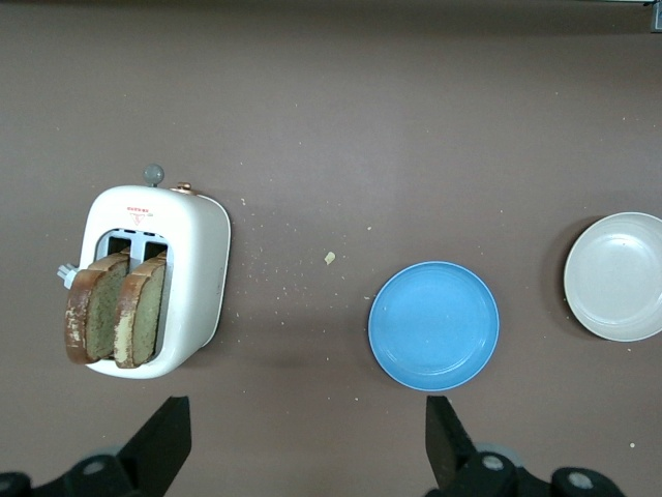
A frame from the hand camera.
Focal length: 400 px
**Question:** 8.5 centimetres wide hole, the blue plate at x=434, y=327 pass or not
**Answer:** no

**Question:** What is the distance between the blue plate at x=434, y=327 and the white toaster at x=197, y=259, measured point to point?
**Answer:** roughly 36.6 centimetres

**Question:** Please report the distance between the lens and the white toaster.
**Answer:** roughly 46.5 centimetres

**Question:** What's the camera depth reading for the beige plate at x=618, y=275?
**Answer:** roughly 61.6 centimetres

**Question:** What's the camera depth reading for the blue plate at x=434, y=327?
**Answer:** roughly 61.7 centimetres

